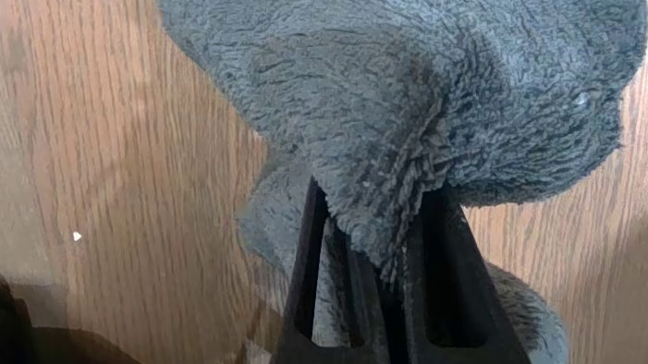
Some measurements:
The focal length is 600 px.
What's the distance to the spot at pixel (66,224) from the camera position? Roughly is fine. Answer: Approximately 0.52 m
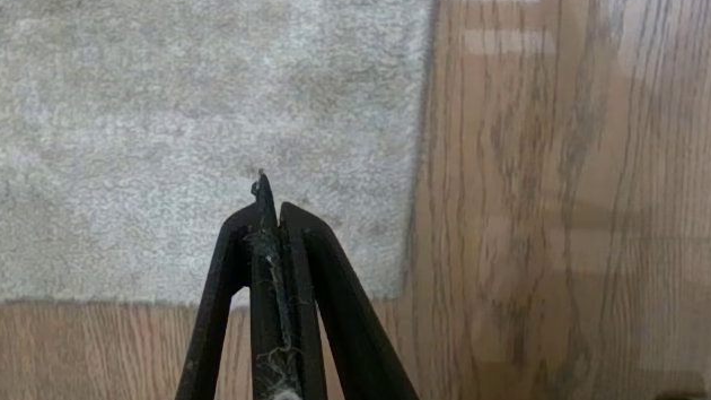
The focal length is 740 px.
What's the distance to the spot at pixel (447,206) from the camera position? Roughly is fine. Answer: Approximately 0.52 m
